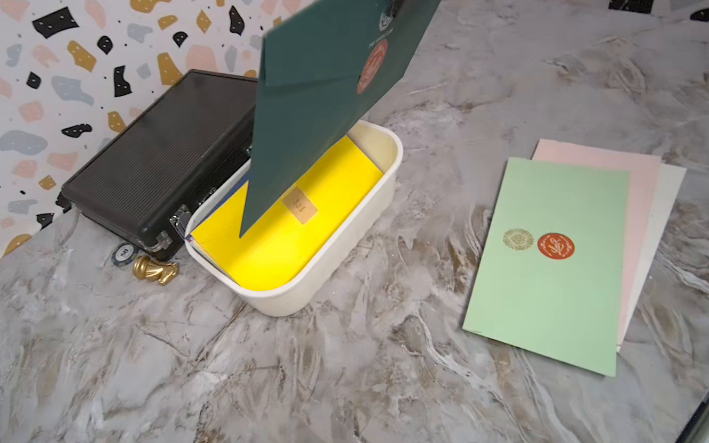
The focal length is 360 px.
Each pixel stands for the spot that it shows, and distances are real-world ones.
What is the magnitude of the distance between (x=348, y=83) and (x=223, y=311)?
26.8 centimetres

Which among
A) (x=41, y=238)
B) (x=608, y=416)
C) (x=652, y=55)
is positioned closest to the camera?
(x=608, y=416)

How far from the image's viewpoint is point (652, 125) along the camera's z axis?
48.6 centimetres

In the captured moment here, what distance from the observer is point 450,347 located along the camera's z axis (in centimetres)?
33.3

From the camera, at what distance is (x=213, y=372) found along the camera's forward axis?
33.0cm

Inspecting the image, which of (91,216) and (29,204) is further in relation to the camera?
(29,204)

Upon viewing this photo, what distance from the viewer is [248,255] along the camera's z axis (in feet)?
1.187

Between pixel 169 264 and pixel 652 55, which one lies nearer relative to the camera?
pixel 169 264

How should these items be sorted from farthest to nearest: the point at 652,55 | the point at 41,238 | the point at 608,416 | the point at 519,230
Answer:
the point at 652,55
the point at 41,238
the point at 519,230
the point at 608,416

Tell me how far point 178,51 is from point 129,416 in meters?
0.542

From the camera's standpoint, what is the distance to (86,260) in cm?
43.9

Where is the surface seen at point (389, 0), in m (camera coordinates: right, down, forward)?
(0.014, -0.101, 0.196)

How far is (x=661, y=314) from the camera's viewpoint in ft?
1.125

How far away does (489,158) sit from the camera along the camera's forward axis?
48.1 cm

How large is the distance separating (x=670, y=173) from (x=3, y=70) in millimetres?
796

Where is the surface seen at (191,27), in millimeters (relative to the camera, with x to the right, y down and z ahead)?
(-279, -304, 604)

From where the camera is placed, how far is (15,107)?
1.467ft

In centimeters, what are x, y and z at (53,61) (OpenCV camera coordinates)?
(-42.6, -21.3, 46.7)

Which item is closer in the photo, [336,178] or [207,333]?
[207,333]

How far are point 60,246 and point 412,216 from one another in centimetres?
49.6

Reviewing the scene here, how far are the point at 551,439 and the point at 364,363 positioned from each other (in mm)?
148

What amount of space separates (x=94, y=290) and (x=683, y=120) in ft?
2.362

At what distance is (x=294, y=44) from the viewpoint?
15.2 cm
